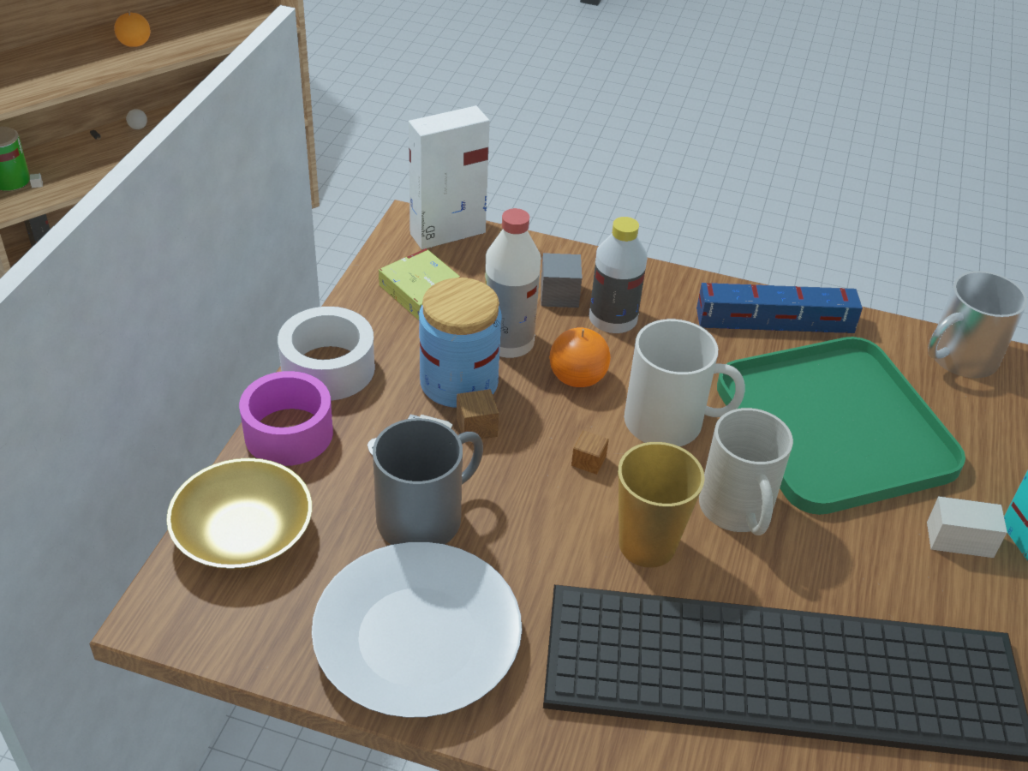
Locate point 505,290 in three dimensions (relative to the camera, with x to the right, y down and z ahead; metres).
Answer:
(-0.009, -0.105, 1.337)

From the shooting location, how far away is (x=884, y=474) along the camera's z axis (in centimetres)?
129.5

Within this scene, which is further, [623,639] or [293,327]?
[293,327]

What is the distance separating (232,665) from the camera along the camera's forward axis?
109.0 centimetres

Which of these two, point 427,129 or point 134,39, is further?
point 134,39

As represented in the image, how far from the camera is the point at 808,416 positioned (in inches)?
53.29

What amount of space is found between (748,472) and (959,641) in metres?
0.249

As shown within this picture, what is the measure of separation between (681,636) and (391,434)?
338 millimetres

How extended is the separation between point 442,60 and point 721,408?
7.519 ft

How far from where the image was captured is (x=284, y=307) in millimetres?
1689

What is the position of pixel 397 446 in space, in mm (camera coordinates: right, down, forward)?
(-116, 61, 1199)

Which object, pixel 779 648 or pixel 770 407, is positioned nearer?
pixel 779 648

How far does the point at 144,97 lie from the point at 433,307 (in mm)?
1641

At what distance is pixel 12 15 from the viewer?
7.724 feet

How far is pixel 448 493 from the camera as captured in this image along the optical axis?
115.2 cm

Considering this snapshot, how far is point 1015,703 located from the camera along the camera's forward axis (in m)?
1.080

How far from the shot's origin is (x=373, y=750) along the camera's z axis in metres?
1.831
